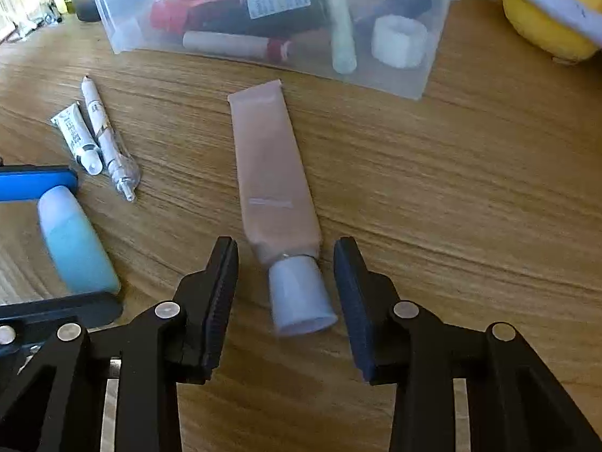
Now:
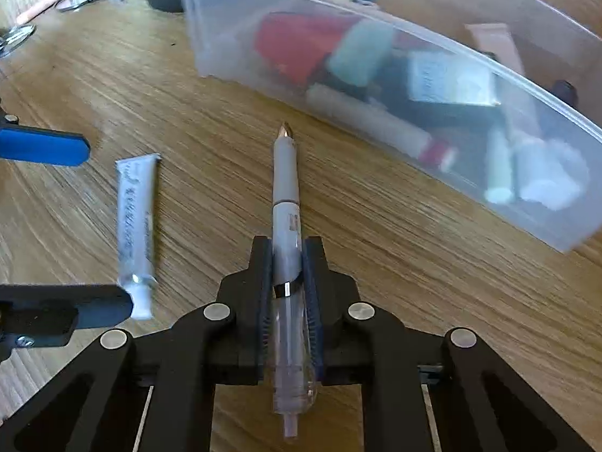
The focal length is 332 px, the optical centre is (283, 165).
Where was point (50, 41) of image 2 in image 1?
[6, 63]
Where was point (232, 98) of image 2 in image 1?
[137, 60]
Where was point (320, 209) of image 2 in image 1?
[192, 103]
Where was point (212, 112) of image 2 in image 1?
[123, 70]
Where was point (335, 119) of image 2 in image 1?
[204, 50]
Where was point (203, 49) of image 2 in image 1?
[113, 31]
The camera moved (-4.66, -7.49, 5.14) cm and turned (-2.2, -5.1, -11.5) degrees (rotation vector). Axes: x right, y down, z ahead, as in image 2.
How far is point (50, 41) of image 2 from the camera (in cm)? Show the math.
Match in image 1: (6, 63)
Lens distortion: too large to triangulate
Depth ≈ 26.2 cm
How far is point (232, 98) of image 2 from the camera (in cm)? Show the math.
Match in image 1: (137, 60)
Lens distortion: too large to triangulate
Depth ≈ 19.7 cm
